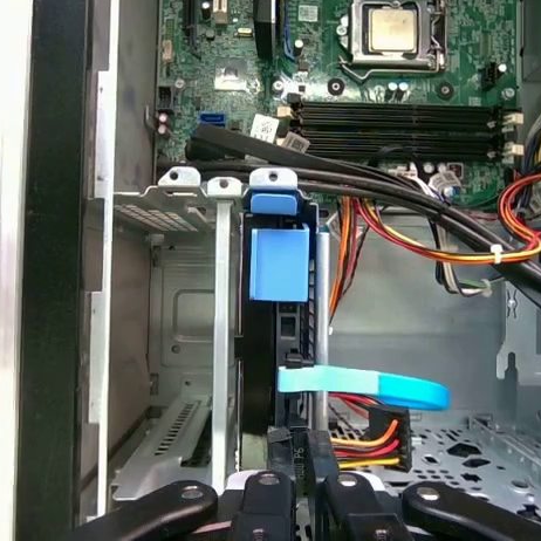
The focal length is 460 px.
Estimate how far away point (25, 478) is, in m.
0.147
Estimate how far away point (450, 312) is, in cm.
32.6
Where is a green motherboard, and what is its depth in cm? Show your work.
Position in the image: (480, 5)
Edges: (159, 69), (515, 69)
Span in the image = 515 − 159 = 356 px
True span ≈ 24.4 cm
Distance = focal length × true span ÷ span in the image = 460 × 24.4 ÷ 356 = 31.5 cm
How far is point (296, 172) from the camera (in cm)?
23.7
